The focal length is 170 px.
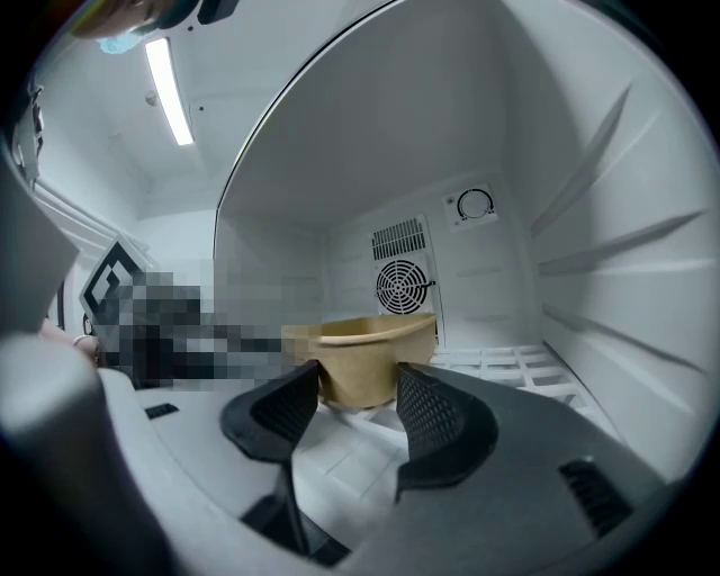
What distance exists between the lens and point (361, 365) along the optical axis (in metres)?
0.093

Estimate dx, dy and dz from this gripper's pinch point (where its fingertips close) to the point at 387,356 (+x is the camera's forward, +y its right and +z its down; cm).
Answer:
(-1.1, 2.2, -1.0)

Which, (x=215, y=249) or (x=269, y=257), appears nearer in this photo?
(x=215, y=249)

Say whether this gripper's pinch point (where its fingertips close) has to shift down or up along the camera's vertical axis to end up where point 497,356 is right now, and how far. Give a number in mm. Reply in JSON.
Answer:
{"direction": "down", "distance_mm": 26}

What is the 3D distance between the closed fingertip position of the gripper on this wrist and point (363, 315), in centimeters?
19.2

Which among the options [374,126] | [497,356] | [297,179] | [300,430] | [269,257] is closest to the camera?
[300,430]

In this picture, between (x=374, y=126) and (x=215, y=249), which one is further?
(x=215, y=249)

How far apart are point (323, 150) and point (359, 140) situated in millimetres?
37

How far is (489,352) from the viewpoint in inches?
6.23

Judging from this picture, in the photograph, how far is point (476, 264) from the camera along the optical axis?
190 millimetres

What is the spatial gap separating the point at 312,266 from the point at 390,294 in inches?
6.83

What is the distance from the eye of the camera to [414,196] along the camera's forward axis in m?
0.234

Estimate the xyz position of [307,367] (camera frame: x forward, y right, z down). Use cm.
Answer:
(9.0, -3.1, 4.9)

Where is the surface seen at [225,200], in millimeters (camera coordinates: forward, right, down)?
(189, -193, -116)

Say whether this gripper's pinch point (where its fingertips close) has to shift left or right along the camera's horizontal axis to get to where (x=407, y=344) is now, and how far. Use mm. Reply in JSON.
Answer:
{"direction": "right", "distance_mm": 36}

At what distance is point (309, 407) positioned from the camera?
81 millimetres

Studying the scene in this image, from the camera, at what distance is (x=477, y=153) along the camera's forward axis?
5.51 inches

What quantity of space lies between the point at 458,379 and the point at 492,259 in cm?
17.8

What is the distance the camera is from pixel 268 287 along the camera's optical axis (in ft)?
0.865

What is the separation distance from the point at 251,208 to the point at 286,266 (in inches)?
4.50

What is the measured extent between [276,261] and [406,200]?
0.785ft

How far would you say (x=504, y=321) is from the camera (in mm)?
167

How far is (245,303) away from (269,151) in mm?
209

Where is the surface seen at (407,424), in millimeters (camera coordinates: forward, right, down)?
(76, 25, 78)

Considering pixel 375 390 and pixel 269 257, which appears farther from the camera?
pixel 269 257

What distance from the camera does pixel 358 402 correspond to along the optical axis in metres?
0.093

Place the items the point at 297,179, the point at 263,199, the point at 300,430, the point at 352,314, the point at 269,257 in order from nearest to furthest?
the point at 300,430, the point at 297,179, the point at 263,199, the point at 269,257, the point at 352,314
